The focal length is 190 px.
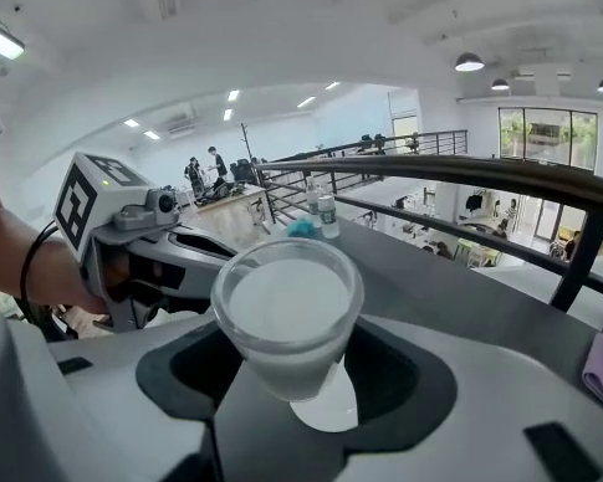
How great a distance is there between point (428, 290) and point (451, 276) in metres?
0.089

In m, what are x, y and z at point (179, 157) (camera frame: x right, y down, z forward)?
(-3.868, -2.594, 4.950)

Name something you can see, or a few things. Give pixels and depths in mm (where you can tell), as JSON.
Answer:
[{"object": "dish", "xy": [330, 405]}, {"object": "cup", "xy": [287, 322], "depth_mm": 64}]

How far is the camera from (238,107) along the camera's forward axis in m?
4.753

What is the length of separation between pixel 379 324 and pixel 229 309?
6.0 centimetres

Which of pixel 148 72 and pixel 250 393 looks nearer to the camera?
pixel 250 393

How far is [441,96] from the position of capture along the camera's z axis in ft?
12.433

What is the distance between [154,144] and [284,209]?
5.414 metres

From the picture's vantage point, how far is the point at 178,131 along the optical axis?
4.612 m

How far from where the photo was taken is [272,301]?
7.0cm

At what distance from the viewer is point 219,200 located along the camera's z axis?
6.863 feet

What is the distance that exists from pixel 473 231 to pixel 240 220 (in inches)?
149.59

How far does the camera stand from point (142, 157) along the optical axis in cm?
443.3

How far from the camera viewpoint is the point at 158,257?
12.2cm

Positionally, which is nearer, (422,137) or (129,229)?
(129,229)

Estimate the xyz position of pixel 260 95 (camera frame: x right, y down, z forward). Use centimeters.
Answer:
(-124.4, -442.1, 466.7)

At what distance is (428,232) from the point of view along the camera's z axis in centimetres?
412.8

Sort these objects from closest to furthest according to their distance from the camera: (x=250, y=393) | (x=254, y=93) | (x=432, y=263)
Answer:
(x=250, y=393) → (x=432, y=263) → (x=254, y=93)
